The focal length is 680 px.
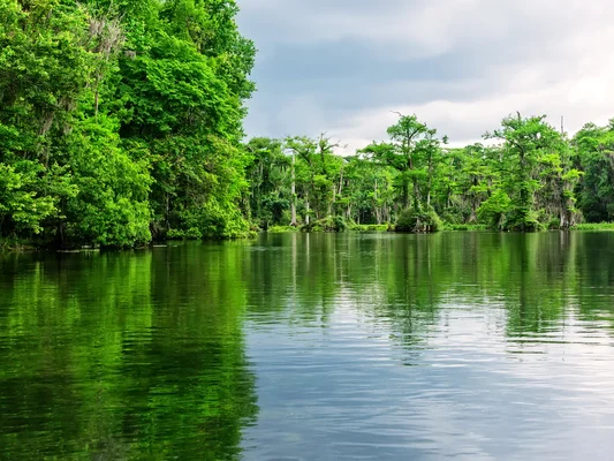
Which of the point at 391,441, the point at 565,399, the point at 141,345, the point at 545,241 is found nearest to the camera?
the point at 391,441

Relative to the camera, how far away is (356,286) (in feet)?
60.0

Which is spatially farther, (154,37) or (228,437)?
(154,37)

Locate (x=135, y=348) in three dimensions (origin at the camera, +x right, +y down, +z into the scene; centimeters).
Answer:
(-246, 169, 980)

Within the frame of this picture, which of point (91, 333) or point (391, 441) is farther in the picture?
point (91, 333)

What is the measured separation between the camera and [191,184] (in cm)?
5426

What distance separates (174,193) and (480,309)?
1615 inches

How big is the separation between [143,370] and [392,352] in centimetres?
340

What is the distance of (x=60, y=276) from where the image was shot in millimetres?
21079

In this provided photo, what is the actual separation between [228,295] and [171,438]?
10.3 metres

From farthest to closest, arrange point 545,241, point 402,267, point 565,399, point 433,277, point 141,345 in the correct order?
point 545,241 → point 402,267 → point 433,277 → point 141,345 → point 565,399

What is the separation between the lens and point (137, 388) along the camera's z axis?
24.8 ft

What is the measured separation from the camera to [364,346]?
1001 cm

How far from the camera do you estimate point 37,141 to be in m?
31.7

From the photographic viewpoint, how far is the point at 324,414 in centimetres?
660

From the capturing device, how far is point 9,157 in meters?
31.4

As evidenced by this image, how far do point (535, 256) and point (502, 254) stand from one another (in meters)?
2.21

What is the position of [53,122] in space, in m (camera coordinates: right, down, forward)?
(-12.55, -5.33, 33.83)

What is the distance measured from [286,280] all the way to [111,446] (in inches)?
571

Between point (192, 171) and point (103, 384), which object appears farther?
point (192, 171)

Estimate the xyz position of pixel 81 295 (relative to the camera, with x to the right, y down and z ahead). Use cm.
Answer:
(-531, 153, 1605)

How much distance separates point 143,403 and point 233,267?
58.2 ft

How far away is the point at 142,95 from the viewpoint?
47.9 metres
